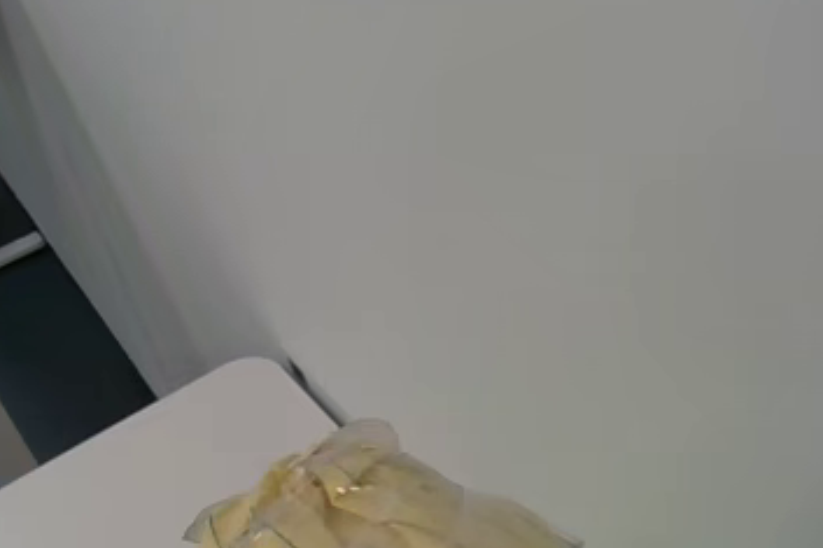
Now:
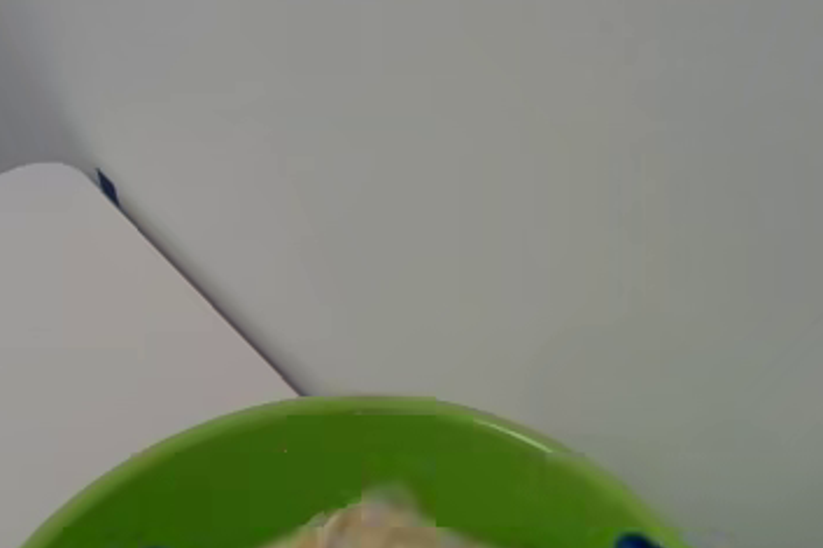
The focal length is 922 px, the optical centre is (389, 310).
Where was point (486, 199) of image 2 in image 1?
[577, 433]
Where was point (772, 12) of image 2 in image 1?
[736, 346]
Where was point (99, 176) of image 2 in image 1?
[290, 364]
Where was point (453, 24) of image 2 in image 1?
[535, 312]
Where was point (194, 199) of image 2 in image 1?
[367, 395]
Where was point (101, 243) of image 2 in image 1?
[296, 428]
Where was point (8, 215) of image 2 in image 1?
[222, 407]
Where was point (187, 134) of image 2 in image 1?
[357, 348]
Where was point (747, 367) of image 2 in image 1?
out of view
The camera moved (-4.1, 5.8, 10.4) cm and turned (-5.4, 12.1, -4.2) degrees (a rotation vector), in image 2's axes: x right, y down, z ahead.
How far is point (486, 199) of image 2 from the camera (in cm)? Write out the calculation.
In image 1: (577, 433)
Lens distortion: small
With the camera's turn undone = (577, 433) rotated by (5.4, -12.1, 4.2) degrees = (373, 350)
Disparity in y = 350 − 199 = 151 px
Pixels from centre = 350 − 310 = 40 px
Depth = (focal length × move down − pixels from centre × move ahead) ÷ disparity = (922 × 5.8 − 40 × 10.4) ÷ 151 = (5347.6 − 416) ÷ 151 = 4931.6 ÷ 151 = 32.7 cm
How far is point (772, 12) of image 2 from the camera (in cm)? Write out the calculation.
In image 1: (736, 346)
Lens distortion: small
With the camera's turn undone = (736, 346) rotated by (5.4, -12.1, 4.2) degrees = (527, 276)
Disparity in y = 276 − 12 = 264 px
Pixels from centre = 276 − 310 = -34 px
Depth = (focal length × move down − pixels from centre × move ahead) ÷ disparity = (922 × 5.8 − (-34) × 10.4) ÷ 264 = (5347.6 − (-353.6)) ÷ 264 = 5701.2 ÷ 264 = 21.6 cm
